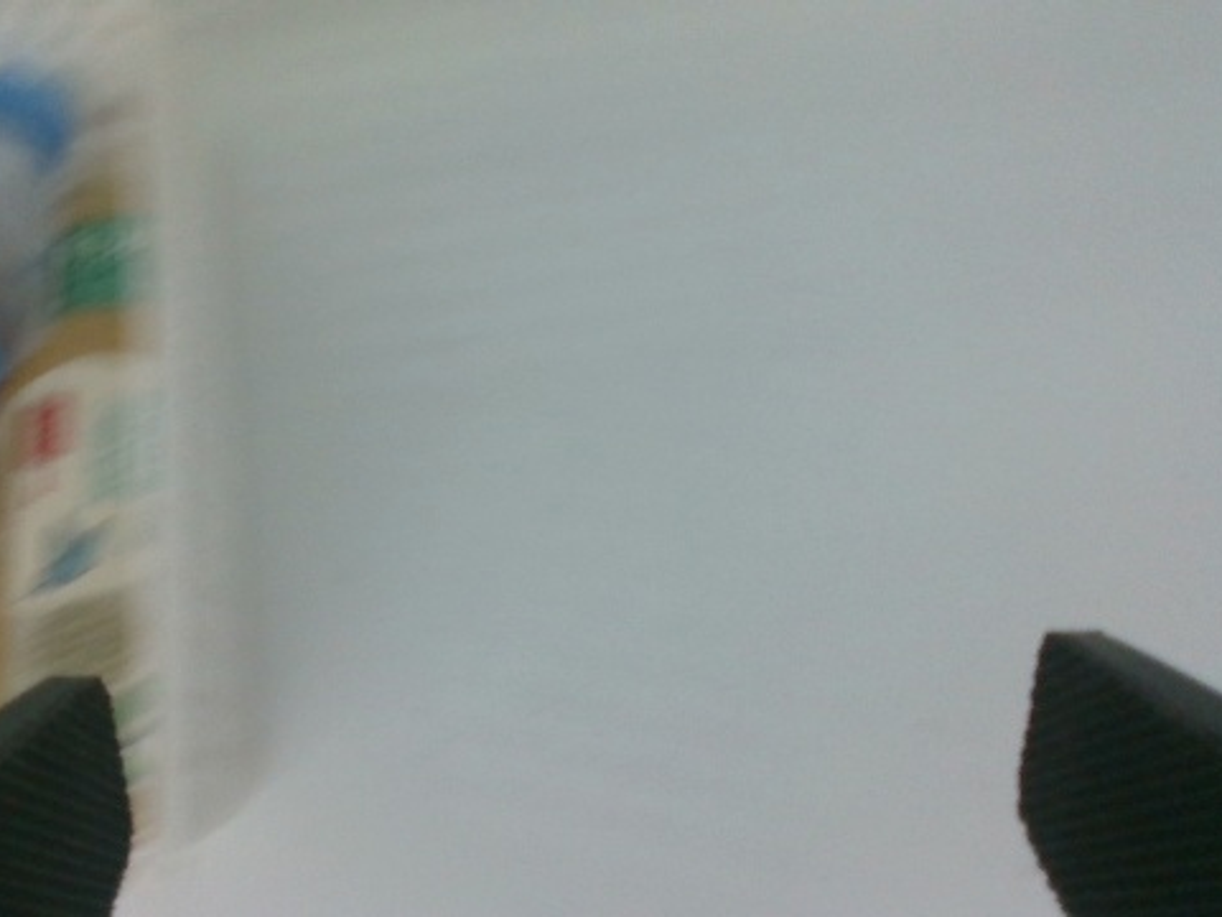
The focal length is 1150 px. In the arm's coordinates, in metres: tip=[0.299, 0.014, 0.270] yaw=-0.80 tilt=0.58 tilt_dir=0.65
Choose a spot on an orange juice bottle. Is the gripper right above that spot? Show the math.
Orange juice bottle: pixel (77, 497)
Spot straight below the gripper: (485, 726)
Offset right in the image: about -0.121 m
Offset up in the image: about 0.071 m
Image right, in the arm's axes = (cos(yaw), sin(yaw)) = (cos(-0.80), sin(-0.80)) = (0.697, -0.717)
Image up, in the arm's axes = (-sin(yaw), cos(yaw)) = (0.717, 0.697)
Move = offset right * image right + offset up * image up = -0.121 * (0.697, -0.717) + 0.071 * (0.717, 0.697) = (-0.033, 0.136) m
Target = tip + move = (0.299, 0.014) + (-0.033, 0.136) = (0.266, 0.150) m
Length of the move = sqrt((-0.033)^2 + 0.136^2) = 0.140 m
Lined up (within 0.02 m)? 0.140 >= 0.02, so no
